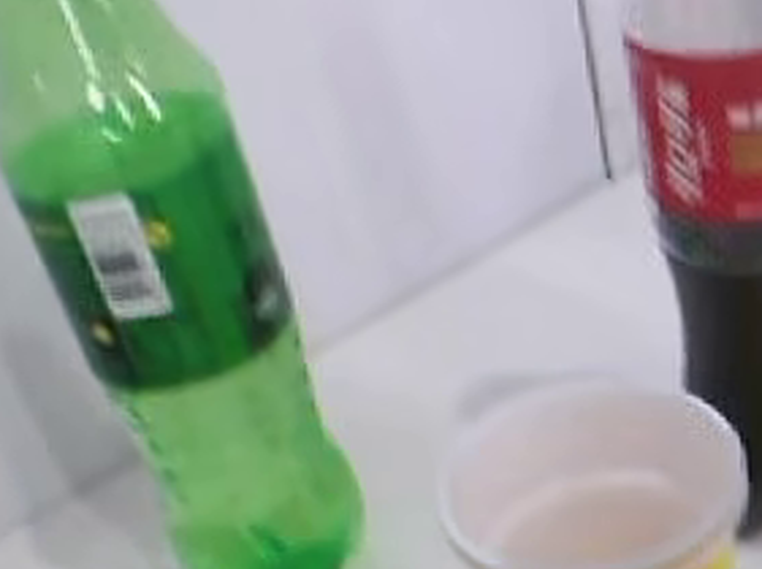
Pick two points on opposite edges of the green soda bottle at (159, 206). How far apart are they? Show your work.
Actual size ≈ 5.8 cm
Edges: (35, 249), (251, 176)
Apparent size = sqrt((251 - 35)^2 + (249 - 176)^2) = 228 px
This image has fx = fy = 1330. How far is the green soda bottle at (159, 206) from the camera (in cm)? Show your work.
Distance from the camera = focal length * actual size / apparent size = 1330 * 5.8 / 228 = 33.8 cm
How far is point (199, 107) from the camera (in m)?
0.34
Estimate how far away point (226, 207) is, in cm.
34.5
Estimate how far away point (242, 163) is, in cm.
35.4
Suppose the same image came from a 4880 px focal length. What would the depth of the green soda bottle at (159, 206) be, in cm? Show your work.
Distance from the camera = focal length * actual size / apparent size = 4880 * 5.8 / 228 = 124.1 cm
